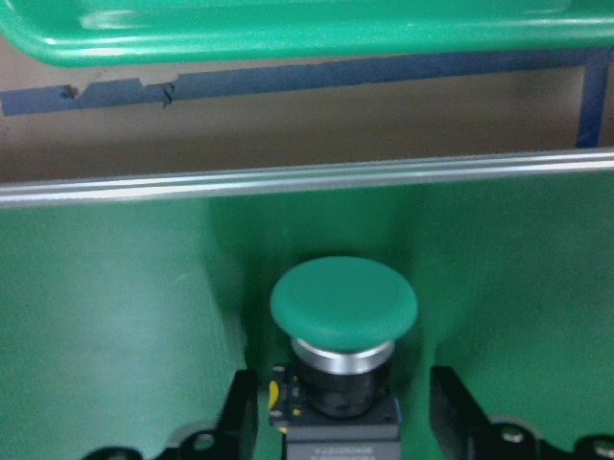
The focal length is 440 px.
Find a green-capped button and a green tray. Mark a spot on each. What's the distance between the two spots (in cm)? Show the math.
Green-capped button: pixel (342, 304), depth ≈ 12.7 cm
Green tray: pixel (62, 33), depth ≈ 15.6 cm
Offset across the image ≈ 13.3 cm
Depth offset = 15.6 - 12.7 = 2.9 cm
Distance = √(offset across the image² + depth offset²) = √(13.3² + 2.9²) = 13.6 cm
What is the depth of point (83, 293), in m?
0.138
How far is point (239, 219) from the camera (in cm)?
13.2
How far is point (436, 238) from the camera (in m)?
0.135
